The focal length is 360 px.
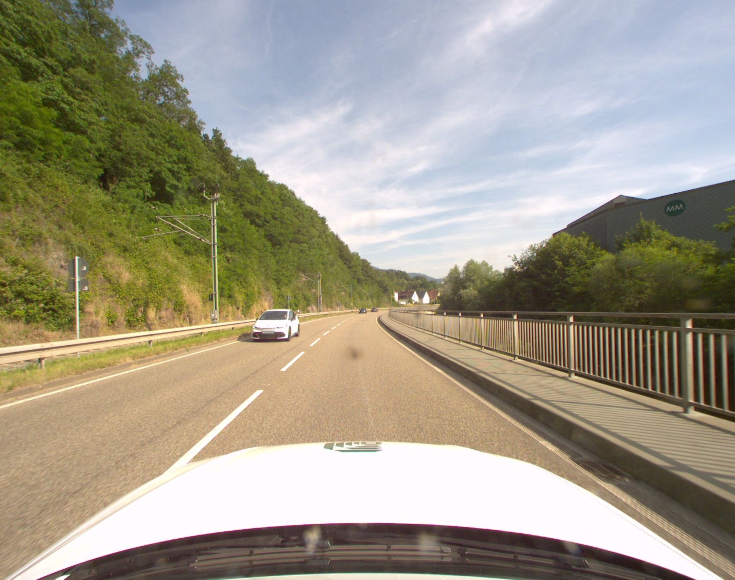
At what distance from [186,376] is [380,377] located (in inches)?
174

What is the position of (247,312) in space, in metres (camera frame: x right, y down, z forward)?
(-16.22, 2.97, 46.78)

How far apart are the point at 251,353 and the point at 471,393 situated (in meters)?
8.18

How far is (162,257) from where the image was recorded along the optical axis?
3164 centimetres

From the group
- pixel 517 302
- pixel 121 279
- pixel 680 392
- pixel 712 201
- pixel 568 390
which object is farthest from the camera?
pixel 517 302

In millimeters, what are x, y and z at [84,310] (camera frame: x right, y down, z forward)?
(-16771, 1212, 19976)

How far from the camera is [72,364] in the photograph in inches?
296

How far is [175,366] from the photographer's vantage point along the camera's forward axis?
9.36 metres

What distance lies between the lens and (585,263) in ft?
164

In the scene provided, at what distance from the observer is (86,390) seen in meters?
6.37

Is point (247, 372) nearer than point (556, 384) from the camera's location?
No

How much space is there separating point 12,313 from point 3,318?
0.38 m

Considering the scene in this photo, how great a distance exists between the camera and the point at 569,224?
2642 inches

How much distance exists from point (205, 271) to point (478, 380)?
1475 inches

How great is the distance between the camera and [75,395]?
6075 millimetres

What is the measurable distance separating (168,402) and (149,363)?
515 cm

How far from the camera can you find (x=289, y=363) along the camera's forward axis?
9.78m

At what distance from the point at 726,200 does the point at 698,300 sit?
25764 millimetres

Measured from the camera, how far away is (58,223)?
21.7m

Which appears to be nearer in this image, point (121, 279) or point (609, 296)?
point (121, 279)

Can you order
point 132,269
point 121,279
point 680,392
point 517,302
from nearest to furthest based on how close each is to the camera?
point 680,392 < point 121,279 < point 132,269 < point 517,302

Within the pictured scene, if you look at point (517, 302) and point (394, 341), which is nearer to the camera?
point (394, 341)

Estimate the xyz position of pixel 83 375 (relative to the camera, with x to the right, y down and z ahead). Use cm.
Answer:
(-640, 189, 752)
